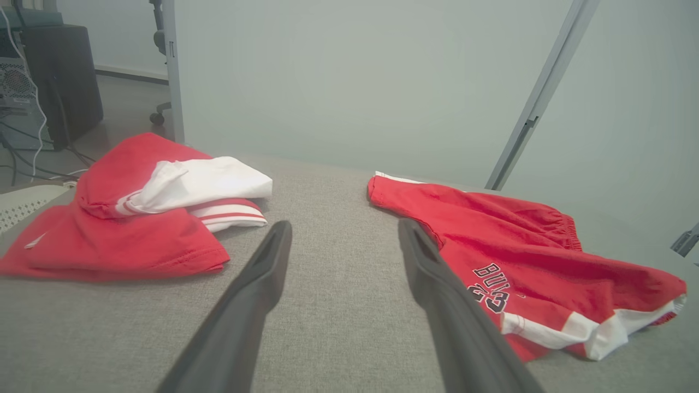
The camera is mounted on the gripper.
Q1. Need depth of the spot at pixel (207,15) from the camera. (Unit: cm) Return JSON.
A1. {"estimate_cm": 59.9}

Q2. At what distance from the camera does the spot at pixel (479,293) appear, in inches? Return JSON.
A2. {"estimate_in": 10.1}

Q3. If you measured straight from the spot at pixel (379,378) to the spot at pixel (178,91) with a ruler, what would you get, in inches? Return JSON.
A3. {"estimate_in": 32.3}

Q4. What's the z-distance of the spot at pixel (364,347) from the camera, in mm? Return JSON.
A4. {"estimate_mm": 210}

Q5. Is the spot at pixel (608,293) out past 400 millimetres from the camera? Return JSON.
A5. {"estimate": false}

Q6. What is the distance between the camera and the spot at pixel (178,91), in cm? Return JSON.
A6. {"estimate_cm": 69.6}

